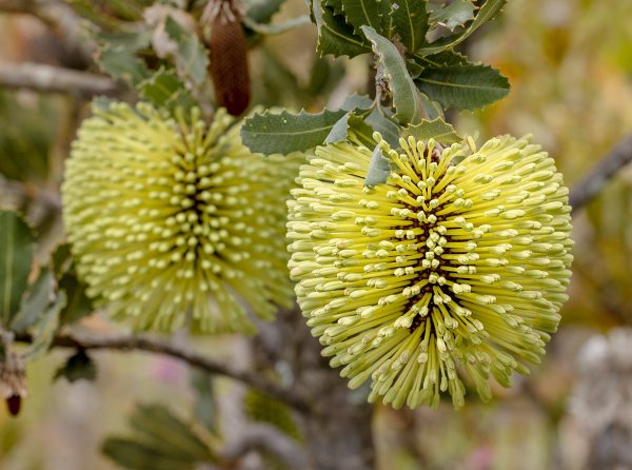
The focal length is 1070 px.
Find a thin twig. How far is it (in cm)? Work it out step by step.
Position in the image: (180, 355)
Edges: (18, 336), (307, 402)
Size in the image = √((307 - 18)² + (402 - 336)²) = 296 px
Physical size ≈ 13.6 cm
Depth = focal length × physical size / size in the image = 1070 × 13.6 / 296 = 49.2 cm
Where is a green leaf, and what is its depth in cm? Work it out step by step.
Position in the image: (288, 131)
Edges: (241, 138), (343, 114)
Size in the image = √((343 - 241)² + (138 - 114)²) = 105 px
Physical size ≈ 3.3 cm
Depth = focal length × physical size / size in the image = 1070 × 3.3 / 105 = 33.6 cm
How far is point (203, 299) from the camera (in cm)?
39.2
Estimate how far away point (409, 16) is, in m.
0.32
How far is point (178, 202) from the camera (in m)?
0.39
